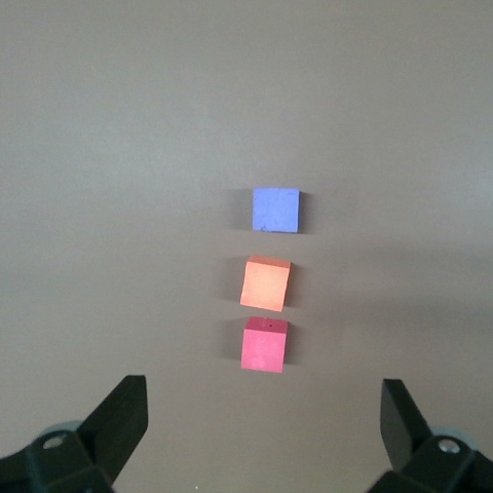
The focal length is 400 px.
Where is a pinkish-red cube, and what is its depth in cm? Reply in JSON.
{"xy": [264, 343], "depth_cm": 56.6}
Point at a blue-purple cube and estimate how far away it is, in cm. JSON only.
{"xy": [276, 211], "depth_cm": 54.3}
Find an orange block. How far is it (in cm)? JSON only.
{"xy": [266, 281], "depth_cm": 55.8}
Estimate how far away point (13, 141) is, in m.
0.60
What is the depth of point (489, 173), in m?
0.58
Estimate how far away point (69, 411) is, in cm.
65.2
